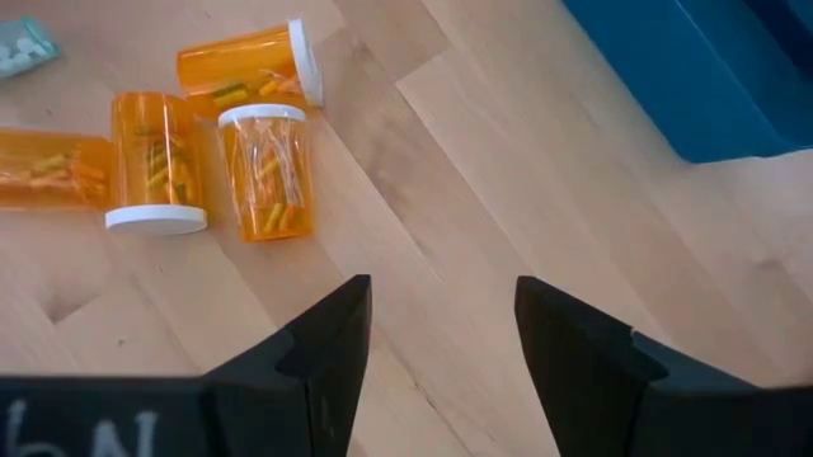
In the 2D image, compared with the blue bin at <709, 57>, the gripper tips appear lower.
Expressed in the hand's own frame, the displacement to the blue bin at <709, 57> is 5.6 inches right, 2.5 inches up and 5.1 inches forward.
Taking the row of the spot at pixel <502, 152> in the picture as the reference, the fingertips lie below it.
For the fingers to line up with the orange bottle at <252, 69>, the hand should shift 3.5 inches left.
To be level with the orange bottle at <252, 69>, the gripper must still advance 5.1 inches.
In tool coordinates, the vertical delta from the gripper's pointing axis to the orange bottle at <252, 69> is 2.3 inches up.
